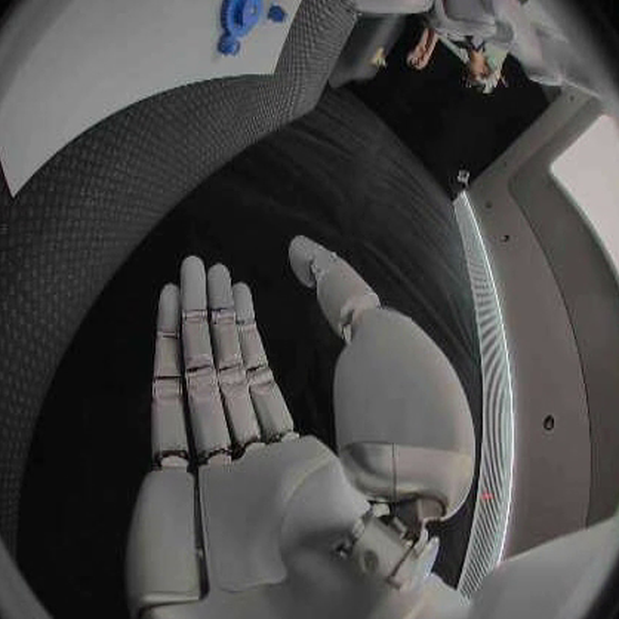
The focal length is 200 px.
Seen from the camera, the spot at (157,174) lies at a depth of 7.2 inches.
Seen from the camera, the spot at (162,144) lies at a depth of 6.5 inches.
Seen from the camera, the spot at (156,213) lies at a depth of 8.6 inches.
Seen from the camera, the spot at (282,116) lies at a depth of 17.0 inches.
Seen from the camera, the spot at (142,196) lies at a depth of 6.9 inches.
